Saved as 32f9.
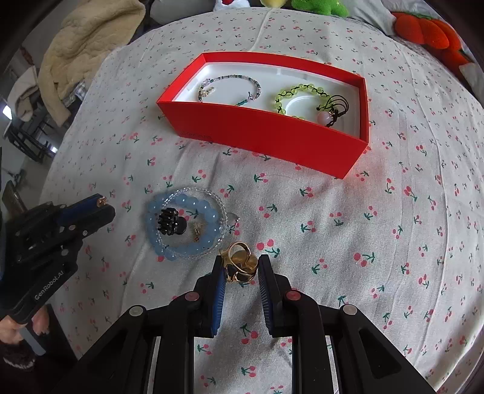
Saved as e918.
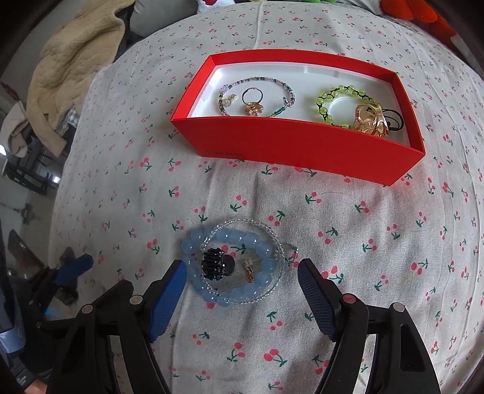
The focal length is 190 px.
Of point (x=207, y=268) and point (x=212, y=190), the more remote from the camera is point (x=212, y=190).
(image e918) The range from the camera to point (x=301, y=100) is 11.9cm.
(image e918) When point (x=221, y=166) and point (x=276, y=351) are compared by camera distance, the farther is point (x=221, y=166).
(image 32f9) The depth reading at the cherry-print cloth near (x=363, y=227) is 12.7cm.
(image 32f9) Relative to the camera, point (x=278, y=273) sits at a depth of 13.4cm.
